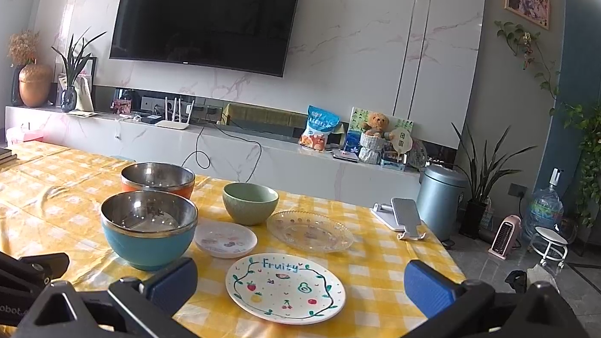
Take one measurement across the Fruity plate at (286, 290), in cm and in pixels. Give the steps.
Actual size ~ 14.1 cm
Edge pixels: (225, 277), (345, 301)
Apparent size = sqrt((345 - 225)**2 + (301 - 277)**2) = 122 px
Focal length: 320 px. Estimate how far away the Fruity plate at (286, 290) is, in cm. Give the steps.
Depth = focal length * actual size / apparent size = 320 * 14.1 / 122 = 37.0 cm
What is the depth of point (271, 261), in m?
0.416
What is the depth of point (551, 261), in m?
1.511
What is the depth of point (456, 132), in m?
1.842
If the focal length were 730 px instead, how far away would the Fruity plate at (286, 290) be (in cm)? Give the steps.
Depth = focal length * actual size / apparent size = 730 * 14.1 / 122 = 84.4 cm
